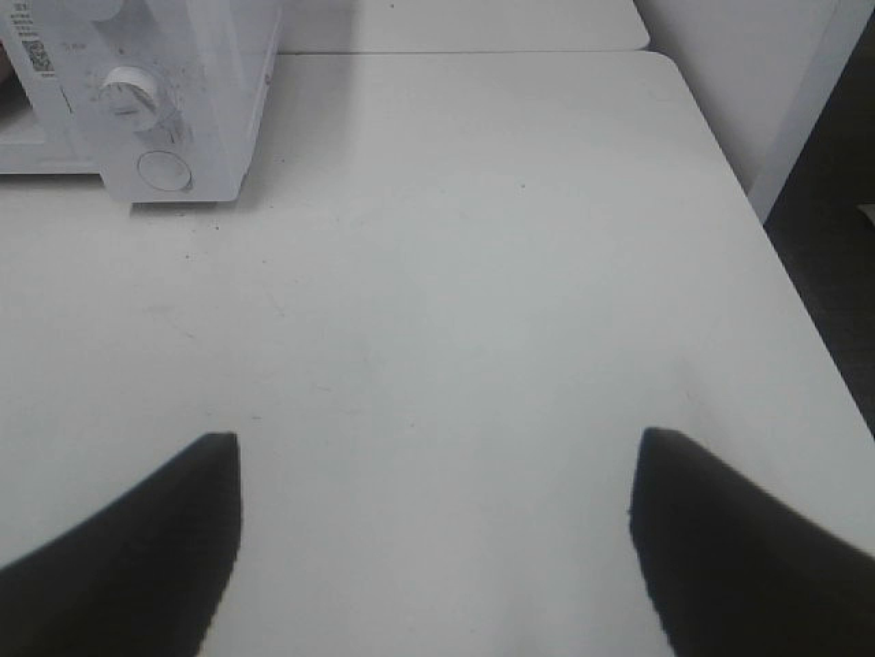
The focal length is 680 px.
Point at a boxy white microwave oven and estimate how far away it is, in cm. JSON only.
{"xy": [179, 82], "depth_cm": 44.1}
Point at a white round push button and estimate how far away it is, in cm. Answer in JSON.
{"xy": [166, 167], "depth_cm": 49.0}
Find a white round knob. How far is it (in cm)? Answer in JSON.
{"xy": [130, 93], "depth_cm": 42.7}
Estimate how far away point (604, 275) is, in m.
0.494
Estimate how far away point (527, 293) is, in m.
0.482
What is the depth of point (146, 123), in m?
0.444
